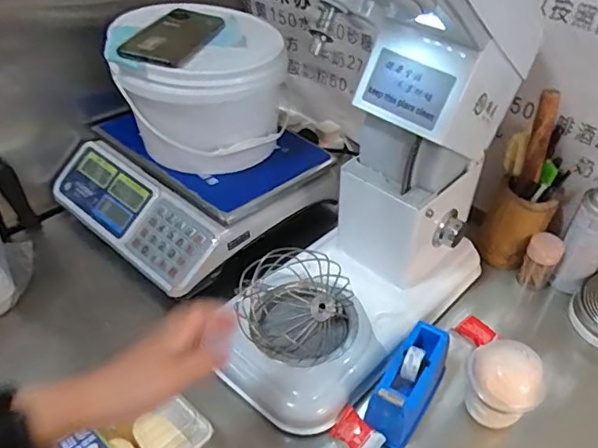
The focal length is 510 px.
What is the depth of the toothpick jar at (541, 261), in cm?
77.7
